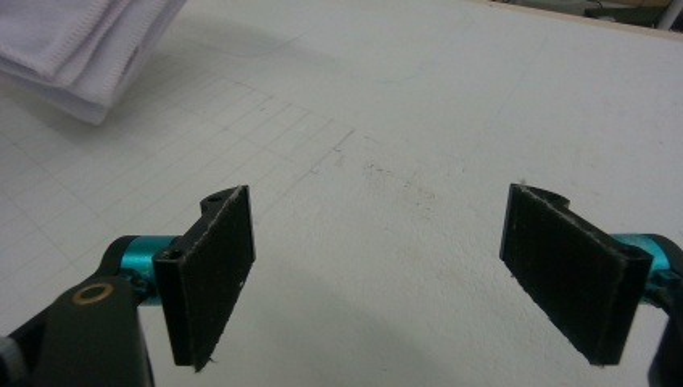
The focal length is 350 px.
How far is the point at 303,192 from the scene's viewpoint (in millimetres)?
202

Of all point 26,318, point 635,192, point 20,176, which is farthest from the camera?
point 20,176

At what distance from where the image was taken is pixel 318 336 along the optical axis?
0.15 m

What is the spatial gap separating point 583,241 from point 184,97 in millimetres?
284

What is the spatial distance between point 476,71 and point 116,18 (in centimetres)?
26.2

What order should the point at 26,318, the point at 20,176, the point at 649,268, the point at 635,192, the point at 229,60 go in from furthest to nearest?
1. the point at 229,60
2. the point at 20,176
3. the point at 635,192
4. the point at 26,318
5. the point at 649,268

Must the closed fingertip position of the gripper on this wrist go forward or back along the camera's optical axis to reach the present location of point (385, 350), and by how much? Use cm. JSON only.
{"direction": "forward", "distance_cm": 2.8}

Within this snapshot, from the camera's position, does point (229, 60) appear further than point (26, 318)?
Yes

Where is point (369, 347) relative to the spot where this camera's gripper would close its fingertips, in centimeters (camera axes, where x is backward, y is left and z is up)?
(-2.9, -0.3, -5.6)

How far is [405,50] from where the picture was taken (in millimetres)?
315

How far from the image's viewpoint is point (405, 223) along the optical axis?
0.18 metres

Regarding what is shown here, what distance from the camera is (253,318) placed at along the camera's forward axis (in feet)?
0.50

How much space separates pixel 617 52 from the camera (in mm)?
298

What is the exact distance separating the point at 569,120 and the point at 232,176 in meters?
0.23

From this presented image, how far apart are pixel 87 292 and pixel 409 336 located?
0.387 ft

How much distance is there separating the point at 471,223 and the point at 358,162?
7.6cm

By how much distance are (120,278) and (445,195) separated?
16.4 centimetres

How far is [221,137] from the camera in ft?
0.79

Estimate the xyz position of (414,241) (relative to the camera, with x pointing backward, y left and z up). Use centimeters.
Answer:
(-17.5, -3.7, -2.4)

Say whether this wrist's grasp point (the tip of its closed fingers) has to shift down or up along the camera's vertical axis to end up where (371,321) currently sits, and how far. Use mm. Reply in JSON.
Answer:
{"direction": "down", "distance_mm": 48}

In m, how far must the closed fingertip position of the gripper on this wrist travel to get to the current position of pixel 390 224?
0.07

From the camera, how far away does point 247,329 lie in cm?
14.9

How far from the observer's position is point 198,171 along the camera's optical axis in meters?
0.22

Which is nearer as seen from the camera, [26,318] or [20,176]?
[26,318]

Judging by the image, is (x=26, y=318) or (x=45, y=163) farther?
(x=45, y=163)

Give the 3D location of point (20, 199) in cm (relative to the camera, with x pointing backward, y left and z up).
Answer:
(-20.8, 19.2, -0.4)

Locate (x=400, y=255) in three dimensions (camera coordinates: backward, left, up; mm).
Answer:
(-171, -29, -30)
